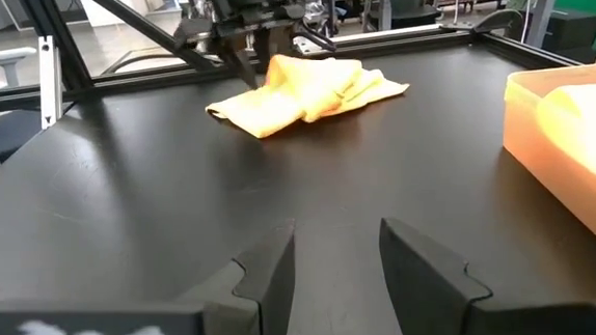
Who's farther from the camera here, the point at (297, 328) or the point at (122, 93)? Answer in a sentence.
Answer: Looking at the point at (297, 328) and the point at (122, 93), the one further back is the point at (122, 93).
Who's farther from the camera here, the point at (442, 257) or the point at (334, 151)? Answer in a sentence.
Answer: Looking at the point at (442, 257) and the point at (334, 151), the one further back is the point at (334, 151).
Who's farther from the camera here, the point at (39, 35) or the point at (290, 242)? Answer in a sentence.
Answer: Looking at the point at (39, 35) and the point at (290, 242), the one further back is the point at (39, 35).
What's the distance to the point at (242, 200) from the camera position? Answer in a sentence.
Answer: The camera sees the point at (242, 200) at a depth of 30.1 cm.
